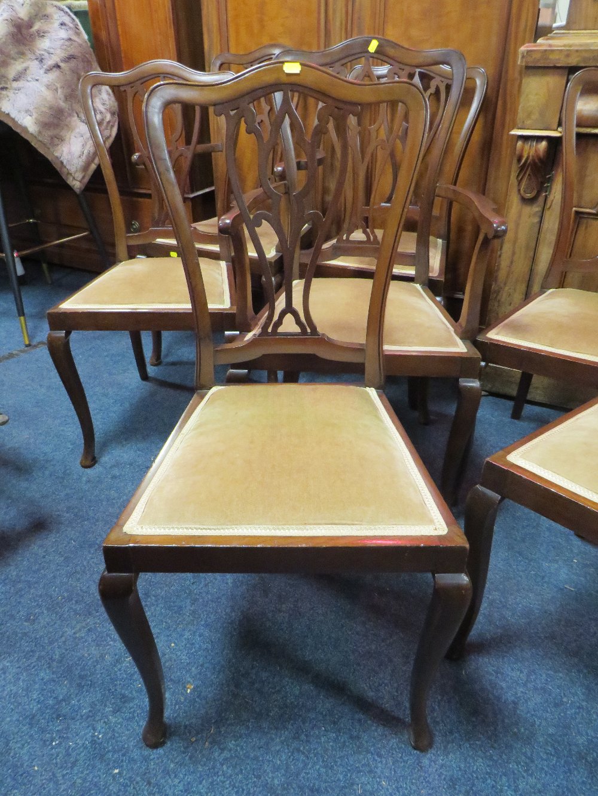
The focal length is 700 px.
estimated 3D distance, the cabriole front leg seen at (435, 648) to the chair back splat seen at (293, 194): 0.685 m
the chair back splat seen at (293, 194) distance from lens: 1.059 m
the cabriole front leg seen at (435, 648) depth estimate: 0.951 m
